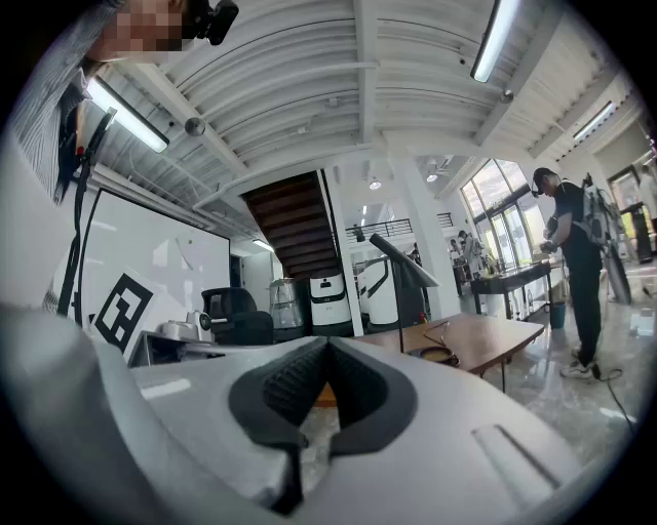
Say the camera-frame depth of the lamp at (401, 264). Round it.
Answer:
The z-distance from the camera to the lamp at (401, 264) is 0.55 m.
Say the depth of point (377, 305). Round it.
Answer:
The z-distance from the camera to point (377, 305) is 1.81 m.
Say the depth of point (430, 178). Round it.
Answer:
The z-distance from the camera to point (430, 178) is 5.81 m.
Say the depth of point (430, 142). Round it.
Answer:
The z-distance from the camera to point (430, 142) is 1.55 m.
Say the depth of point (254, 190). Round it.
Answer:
The z-distance from the camera to point (254, 190) is 2.23 m.
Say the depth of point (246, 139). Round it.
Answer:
The z-distance from the camera to point (246, 139) is 1.44 m.
